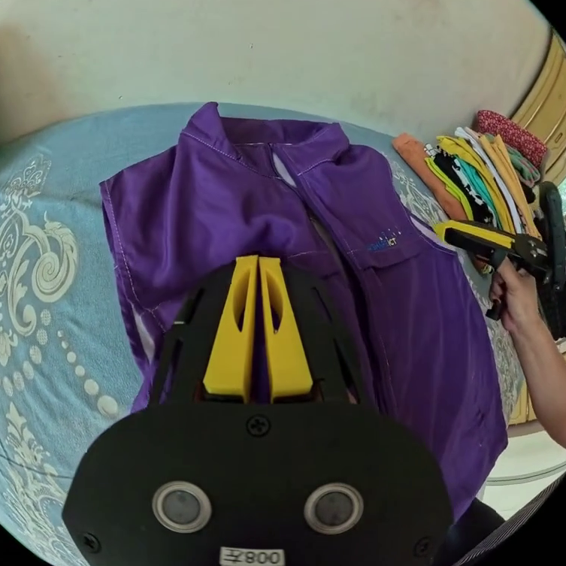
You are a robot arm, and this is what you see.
camera to the spot at <131, 345> distance pls
No need to be exact. Answer: 128 millimeters.
Let me know the depth of the spot at <250, 92>. No need to be exact. Answer: 292 millimeters.
Give me the depth of the spot at <171, 216>. No need to be exact. Answer: 163 millimeters.
How much is the distance from the spot at <355, 125> to the spot at <131, 345>? No need to be exact. Answer: 625 millimeters.
Depth comparison between the spot at <355, 125> and the spot at <117, 376>: which is farther? Answer: The spot at <355, 125>.
